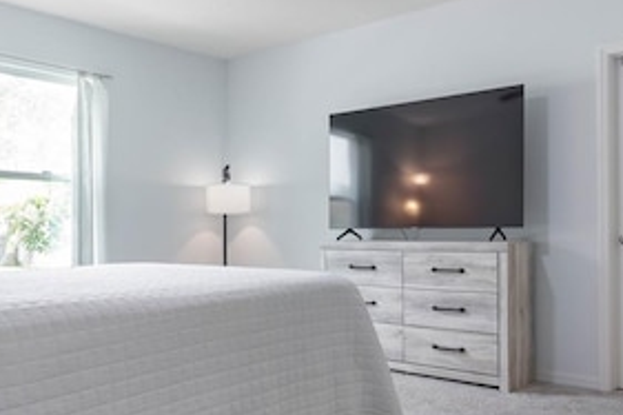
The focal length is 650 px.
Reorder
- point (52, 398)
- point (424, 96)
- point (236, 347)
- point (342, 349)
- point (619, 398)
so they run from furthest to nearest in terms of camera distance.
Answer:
point (424, 96) → point (619, 398) → point (342, 349) → point (236, 347) → point (52, 398)

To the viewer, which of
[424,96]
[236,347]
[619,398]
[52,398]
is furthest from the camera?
[424,96]

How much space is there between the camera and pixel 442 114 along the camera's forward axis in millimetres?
4301

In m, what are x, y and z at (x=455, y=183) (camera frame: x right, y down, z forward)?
(0.93, -0.16, 4.22)

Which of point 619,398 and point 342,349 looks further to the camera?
point 619,398

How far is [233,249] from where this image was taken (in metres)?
5.97

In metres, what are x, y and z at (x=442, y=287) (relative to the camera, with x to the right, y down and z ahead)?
(0.81, 0.50, 4.03)

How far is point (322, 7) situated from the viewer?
4631 millimetres

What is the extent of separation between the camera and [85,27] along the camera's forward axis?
4997mm

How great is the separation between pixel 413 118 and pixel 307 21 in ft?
3.86

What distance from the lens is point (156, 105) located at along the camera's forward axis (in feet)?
17.9

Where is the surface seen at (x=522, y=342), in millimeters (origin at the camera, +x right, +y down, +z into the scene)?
(1262, 811, 3886)

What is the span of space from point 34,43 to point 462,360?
143 inches

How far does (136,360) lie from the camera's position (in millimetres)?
1742

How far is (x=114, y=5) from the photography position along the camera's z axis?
15.0 feet

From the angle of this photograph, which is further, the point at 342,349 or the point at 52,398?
the point at 342,349

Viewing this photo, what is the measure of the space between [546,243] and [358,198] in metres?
1.36

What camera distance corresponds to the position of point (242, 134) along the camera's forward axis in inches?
231

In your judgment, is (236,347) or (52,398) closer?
(52,398)

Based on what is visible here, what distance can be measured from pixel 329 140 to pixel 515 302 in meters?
2.04

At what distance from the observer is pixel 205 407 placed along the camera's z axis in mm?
1898

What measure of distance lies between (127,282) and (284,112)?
346 centimetres

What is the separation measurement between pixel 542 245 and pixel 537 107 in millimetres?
863
